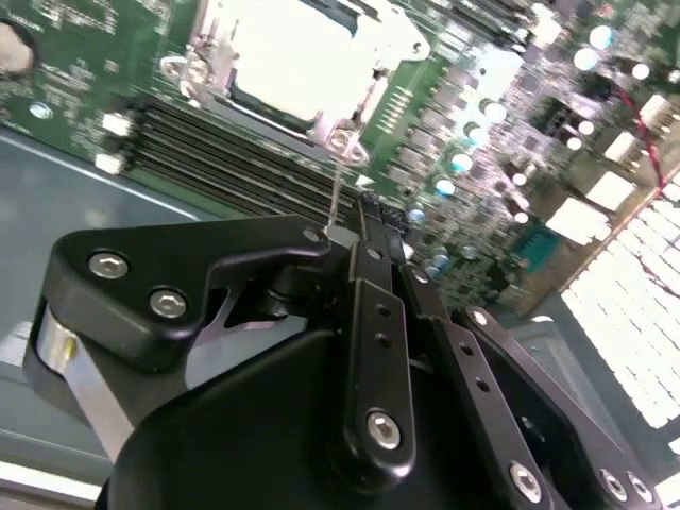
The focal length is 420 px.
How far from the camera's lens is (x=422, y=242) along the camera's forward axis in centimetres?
23.5

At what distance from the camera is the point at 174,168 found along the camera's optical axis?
213mm

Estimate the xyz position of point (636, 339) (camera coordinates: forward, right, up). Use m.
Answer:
(0.163, 0.117, -0.034)

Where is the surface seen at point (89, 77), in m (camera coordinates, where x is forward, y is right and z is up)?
(0.191, -0.114, 0.081)

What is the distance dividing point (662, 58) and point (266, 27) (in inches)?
6.77

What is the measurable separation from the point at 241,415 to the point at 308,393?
1.3 cm

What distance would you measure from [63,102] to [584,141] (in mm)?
250

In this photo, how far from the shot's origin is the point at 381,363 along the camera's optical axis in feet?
0.249

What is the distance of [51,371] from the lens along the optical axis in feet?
0.256

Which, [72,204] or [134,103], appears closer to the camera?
[134,103]

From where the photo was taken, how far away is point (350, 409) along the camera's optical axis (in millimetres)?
63

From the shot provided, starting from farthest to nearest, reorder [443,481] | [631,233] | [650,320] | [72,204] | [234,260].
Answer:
[72,204]
[631,233]
[650,320]
[234,260]
[443,481]

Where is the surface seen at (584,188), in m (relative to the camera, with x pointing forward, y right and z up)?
(0.192, 0.113, 0.030)

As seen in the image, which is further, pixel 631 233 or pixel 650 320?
pixel 631 233

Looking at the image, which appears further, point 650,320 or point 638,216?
point 638,216

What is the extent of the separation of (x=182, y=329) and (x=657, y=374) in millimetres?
165

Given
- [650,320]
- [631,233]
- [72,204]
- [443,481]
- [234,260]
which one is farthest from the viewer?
[72,204]

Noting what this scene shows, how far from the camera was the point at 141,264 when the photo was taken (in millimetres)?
77

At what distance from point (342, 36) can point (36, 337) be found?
15.4 centimetres

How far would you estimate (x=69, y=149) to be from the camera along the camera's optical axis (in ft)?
0.688

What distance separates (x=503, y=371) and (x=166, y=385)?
7.7cm

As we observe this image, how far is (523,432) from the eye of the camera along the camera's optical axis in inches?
3.59

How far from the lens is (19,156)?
20.0 centimetres
